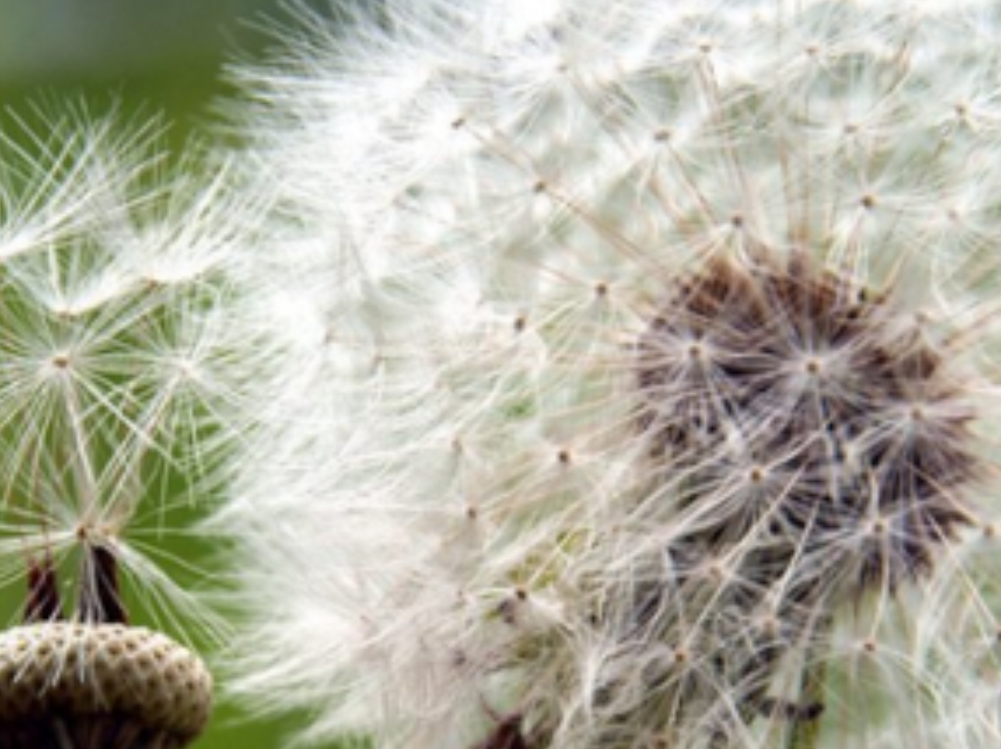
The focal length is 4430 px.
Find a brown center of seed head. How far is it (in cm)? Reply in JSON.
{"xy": [799, 428], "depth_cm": 16.8}
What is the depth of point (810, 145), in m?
0.172
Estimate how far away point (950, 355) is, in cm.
17.1
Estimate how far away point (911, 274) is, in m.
0.171
